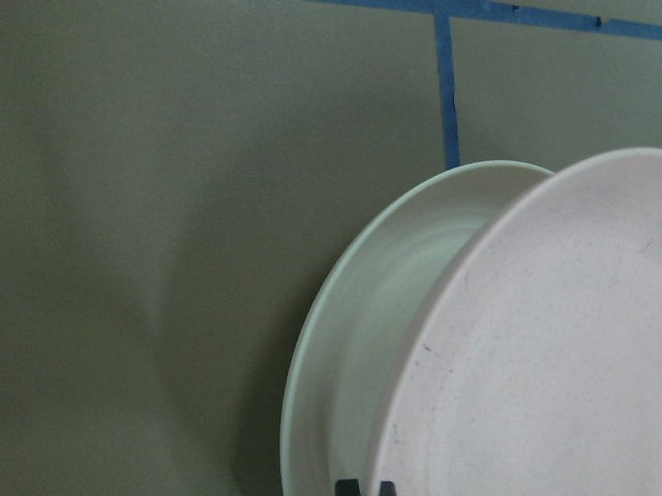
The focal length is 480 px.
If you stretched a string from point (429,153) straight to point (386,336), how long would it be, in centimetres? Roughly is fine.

approximately 9 centimetres

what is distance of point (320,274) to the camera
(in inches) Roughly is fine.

approximately 8 inches

